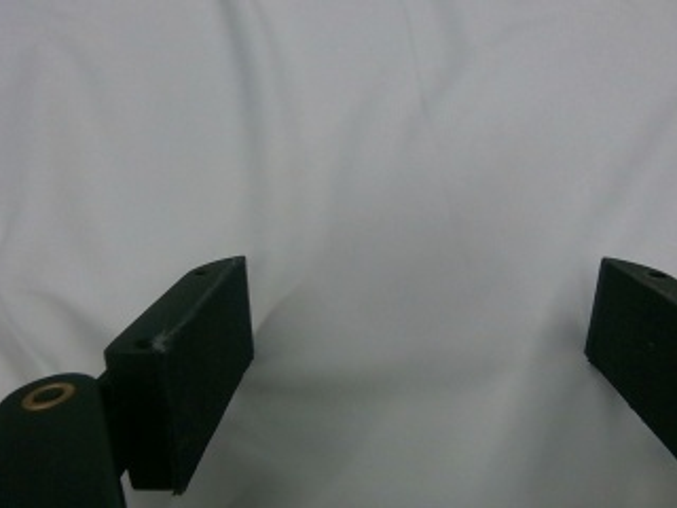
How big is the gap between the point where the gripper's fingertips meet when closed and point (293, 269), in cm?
3.2

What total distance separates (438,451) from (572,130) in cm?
9.6

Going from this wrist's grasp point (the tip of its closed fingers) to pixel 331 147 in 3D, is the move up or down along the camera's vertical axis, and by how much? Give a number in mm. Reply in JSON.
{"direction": "up", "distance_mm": 37}

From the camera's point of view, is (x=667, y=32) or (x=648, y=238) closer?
(x=648, y=238)

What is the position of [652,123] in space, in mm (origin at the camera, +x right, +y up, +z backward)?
(92, 38, -126)

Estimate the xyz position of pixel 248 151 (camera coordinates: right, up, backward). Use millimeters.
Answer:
(-25, 29, -132)

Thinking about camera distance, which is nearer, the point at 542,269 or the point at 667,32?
the point at 542,269

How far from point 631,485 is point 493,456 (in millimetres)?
27

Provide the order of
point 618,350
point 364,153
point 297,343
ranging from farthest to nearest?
point 364,153 > point 297,343 > point 618,350

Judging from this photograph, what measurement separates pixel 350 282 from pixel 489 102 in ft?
0.234

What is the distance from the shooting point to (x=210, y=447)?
0.096 m

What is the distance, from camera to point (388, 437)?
0.093 m

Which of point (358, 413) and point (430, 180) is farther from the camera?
point (430, 180)

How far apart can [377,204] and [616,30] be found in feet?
0.348

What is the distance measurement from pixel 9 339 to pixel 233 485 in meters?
0.063

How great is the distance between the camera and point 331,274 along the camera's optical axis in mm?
112

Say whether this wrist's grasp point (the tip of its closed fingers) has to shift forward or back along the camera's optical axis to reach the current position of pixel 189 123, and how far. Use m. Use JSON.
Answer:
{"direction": "forward", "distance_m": 0.027}

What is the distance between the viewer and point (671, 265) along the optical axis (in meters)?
0.105

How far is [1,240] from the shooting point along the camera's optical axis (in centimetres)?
12.4

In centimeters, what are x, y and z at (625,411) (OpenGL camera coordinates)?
(6.1, -3.3, -9.1)

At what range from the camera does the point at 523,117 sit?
13.0 cm

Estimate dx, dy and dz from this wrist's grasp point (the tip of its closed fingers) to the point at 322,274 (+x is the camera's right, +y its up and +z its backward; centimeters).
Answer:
(-2.4, 0.2, -0.1)

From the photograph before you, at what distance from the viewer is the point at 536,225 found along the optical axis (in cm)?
11.3

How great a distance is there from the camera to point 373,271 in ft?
0.365

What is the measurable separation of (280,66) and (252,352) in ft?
0.300

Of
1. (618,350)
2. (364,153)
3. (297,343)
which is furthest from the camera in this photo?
(364,153)

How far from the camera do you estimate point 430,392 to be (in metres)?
0.097
